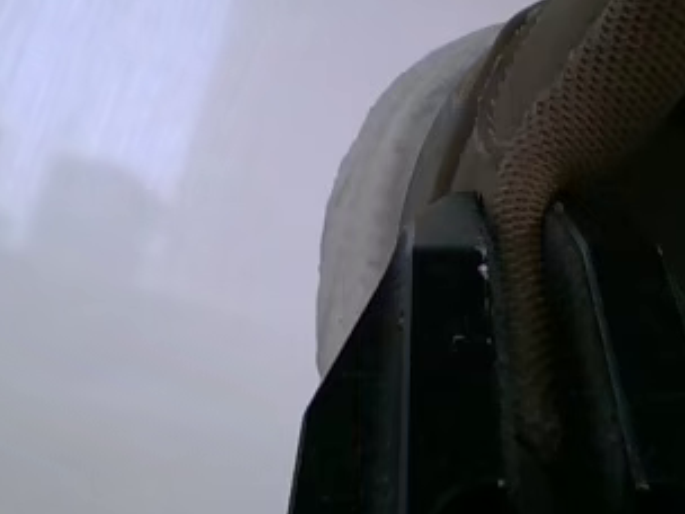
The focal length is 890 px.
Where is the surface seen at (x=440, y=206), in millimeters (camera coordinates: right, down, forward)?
(10, -5, 87)

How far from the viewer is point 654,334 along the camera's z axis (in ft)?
0.229

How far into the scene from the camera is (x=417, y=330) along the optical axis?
0.232 feet

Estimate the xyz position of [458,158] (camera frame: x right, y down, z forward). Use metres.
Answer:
(0.013, -0.011, 0.096)

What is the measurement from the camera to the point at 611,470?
0.064 m

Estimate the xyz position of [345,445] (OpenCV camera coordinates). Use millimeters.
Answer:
(0, 14, 67)

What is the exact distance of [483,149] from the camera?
9.0 cm

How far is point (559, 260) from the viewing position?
0.264ft

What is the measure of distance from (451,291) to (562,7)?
3.2 centimetres

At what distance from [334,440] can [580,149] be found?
0.121 ft

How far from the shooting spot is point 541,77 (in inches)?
3.30

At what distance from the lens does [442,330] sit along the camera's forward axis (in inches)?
2.79

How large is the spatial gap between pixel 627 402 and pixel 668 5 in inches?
1.47

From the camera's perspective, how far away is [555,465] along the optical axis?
72 millimetres

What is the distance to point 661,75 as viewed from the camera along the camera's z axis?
8.2 cm
